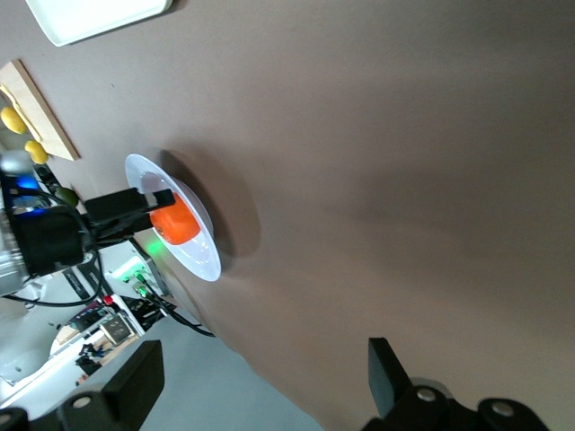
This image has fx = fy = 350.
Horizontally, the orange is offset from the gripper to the left.
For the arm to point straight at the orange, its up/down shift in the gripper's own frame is 0.7 inches up.
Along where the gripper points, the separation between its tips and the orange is 12.1 inches.
